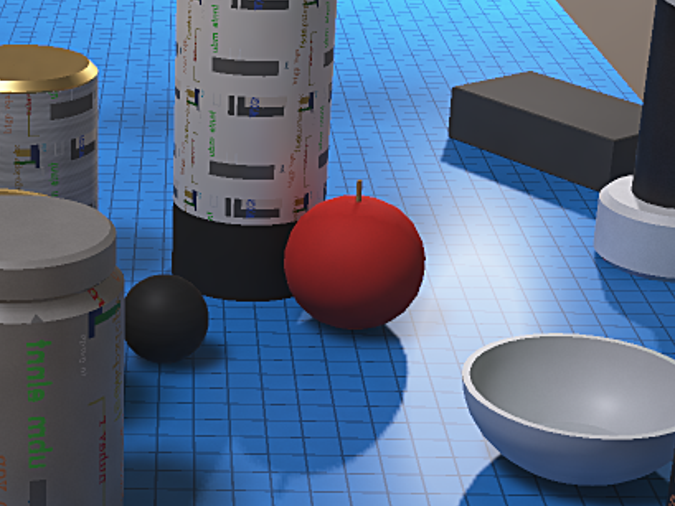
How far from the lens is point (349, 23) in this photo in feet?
4.470

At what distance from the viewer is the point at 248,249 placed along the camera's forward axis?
821 millimetres

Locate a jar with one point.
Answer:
(18,381)

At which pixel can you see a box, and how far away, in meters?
[548, 126], 1.028 meters

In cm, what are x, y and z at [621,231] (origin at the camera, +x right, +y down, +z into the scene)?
(14.4, -1.1, 88.5)

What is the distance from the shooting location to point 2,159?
78.4cm

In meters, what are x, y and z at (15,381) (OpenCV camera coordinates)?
(-0.106, 0.043, 0.559)

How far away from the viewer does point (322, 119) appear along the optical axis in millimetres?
819

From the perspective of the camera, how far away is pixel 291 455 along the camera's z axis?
0.686 m

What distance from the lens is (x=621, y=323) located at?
83.1 centimetres

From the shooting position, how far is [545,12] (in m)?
1.427

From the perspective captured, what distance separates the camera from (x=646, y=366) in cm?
71.9

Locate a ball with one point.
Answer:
(164, 318)
